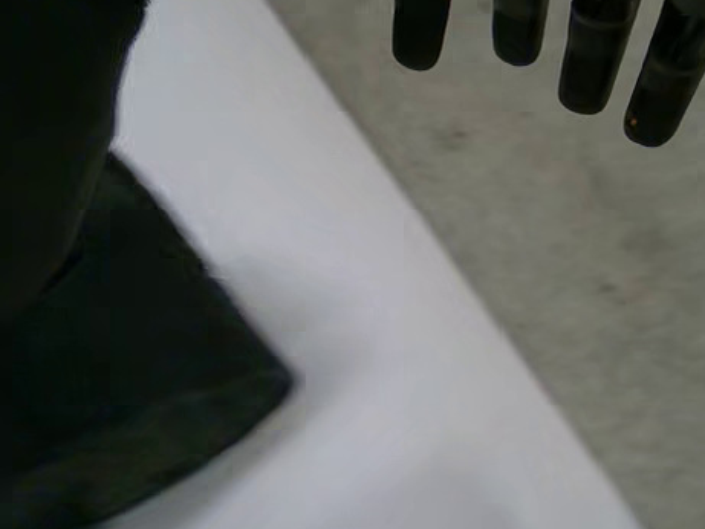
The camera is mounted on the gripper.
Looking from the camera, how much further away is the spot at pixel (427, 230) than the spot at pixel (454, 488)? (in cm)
around 25.1 centimeters
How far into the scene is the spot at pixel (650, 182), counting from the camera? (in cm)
around 51.3 centimeters
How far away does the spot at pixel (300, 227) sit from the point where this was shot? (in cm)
around 39.5 centimeters
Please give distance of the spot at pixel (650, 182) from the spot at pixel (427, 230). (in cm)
around 20.9 centimeters
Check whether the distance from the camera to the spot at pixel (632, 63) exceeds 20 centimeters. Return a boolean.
true
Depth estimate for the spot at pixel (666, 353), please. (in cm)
around 53.2 centimeters
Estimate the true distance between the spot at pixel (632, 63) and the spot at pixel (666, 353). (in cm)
around 26.2 centimeters
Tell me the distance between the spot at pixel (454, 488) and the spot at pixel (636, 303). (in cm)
around 29.2 centimeters
